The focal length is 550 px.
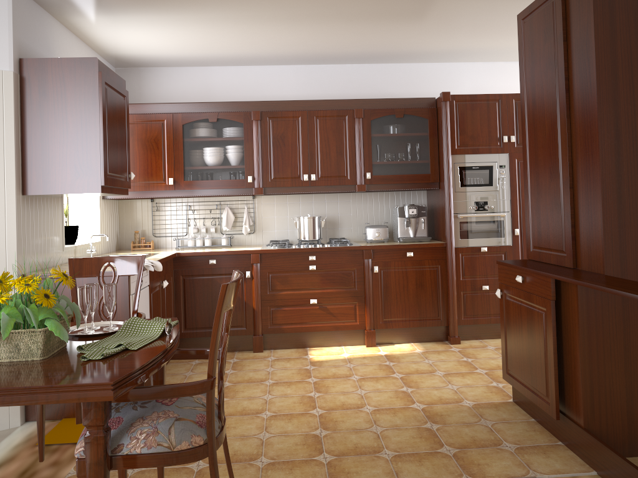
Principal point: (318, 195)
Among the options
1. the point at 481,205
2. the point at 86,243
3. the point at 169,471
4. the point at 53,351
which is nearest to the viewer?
the point at 53,351

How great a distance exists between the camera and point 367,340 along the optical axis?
440cm

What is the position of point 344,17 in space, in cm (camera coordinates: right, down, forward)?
(17, -123, 381)

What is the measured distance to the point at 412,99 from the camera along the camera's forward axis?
465 centimetres

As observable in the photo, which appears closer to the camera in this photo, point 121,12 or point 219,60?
point 121,12

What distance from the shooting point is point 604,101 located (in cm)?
243

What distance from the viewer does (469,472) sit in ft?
7.59

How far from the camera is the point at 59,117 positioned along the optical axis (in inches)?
123

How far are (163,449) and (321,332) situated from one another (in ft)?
10.1

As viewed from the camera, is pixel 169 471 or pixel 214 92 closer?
pixel 169 471

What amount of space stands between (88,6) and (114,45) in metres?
0.84

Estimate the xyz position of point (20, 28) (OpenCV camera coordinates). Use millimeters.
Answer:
(-1713, -956, 3157)

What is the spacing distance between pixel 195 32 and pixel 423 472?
3207 millimetres

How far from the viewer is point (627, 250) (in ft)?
7.93

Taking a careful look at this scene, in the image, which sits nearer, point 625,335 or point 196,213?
point 625,335

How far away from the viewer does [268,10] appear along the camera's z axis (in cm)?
363

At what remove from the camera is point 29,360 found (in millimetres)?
1444

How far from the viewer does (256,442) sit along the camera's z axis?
8.78 feet

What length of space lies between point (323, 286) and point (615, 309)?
7.87ft

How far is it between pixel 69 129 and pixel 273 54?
203 centimetres

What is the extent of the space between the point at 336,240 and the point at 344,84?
149 centimetres

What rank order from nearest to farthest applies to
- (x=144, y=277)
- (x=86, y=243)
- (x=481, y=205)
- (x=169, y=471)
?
1. (x=169, y=471)
2. (x=144, y=277)
3. (x=86, y=243)
4. (x=481, y=205)

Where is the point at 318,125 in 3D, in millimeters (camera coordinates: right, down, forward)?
(-3, -580, 4584)
